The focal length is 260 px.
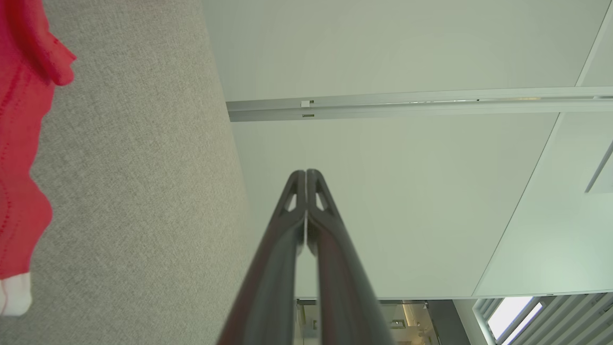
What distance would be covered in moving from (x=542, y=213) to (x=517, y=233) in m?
0.12

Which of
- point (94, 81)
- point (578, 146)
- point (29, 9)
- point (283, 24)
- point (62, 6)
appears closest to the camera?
point (29, 9)

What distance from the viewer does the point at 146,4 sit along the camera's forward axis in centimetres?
20.6

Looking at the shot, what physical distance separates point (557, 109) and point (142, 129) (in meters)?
0.99

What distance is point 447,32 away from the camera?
624 mm

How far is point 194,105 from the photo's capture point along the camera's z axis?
0.960ft

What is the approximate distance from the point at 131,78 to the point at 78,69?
0.04m

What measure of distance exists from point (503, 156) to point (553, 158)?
17.0 cm

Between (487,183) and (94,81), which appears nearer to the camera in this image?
(94,81)

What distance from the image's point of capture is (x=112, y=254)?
17.5cm

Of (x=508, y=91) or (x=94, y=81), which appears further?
(x=508, y=91)

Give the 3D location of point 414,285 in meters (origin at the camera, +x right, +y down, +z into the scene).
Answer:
(0.503, 0.523, 1.228)

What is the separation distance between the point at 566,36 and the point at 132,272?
97.6 centimetres

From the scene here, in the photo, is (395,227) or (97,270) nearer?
(97,270)

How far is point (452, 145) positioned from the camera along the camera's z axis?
809 millimetres

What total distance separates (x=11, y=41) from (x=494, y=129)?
0.97 m

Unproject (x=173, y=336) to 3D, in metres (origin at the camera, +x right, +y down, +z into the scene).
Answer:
(-0.128, 0.159, 0.246)

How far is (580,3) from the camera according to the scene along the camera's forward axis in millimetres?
571

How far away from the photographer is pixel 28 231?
110 millimetres

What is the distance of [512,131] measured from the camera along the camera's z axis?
2.543 ft

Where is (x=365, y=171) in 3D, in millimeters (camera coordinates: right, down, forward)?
(198, -3, 878)

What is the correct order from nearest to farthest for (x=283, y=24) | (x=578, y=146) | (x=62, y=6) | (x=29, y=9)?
(x=29, y=9) < (x=62, y=6) < (x=283, y=24) < (x=578, y=146)

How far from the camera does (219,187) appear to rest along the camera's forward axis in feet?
1.17
